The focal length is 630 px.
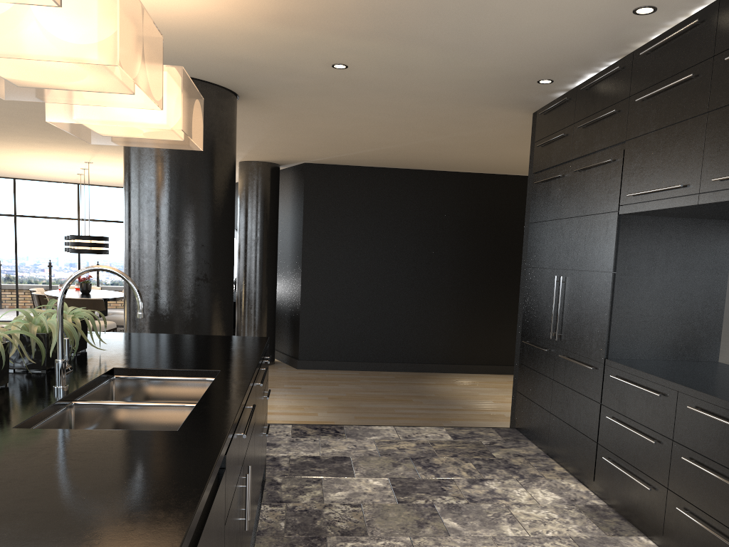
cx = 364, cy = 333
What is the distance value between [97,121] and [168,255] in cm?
192

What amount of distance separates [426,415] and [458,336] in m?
2.60

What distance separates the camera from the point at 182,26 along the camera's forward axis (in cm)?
338

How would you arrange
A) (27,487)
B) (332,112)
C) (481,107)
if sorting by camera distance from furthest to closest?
(332,112)
(481,107)
(27,487)

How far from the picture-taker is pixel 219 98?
4.57m

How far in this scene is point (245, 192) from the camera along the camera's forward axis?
8342 millimetres

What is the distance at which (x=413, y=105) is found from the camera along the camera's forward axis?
16.1 feet

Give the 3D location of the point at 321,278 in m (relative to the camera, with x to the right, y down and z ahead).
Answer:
(-0.58, -0.73, 8.40)

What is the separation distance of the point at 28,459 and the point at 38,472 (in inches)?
3.9

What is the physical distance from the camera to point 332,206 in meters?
8.30

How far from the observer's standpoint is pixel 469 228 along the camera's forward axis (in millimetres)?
8507

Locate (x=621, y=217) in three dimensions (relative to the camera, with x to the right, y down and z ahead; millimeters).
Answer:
(1436, -650, 3517)

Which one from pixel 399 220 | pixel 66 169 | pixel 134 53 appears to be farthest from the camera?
pixel 66 169

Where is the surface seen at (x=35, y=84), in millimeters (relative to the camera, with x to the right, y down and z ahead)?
(-1089, -826, 2083)

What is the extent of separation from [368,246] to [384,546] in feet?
19.4

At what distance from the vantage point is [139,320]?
4472 mm

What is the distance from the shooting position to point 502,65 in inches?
150

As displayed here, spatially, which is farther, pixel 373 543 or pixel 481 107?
pixel 481 107

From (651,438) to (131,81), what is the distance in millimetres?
2784

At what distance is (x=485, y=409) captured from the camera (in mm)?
6688

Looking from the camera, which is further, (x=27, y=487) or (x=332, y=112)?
(x=332, y=112)

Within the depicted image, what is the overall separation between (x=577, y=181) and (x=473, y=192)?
14.7ft

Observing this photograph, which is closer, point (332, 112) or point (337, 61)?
point (337, 61)
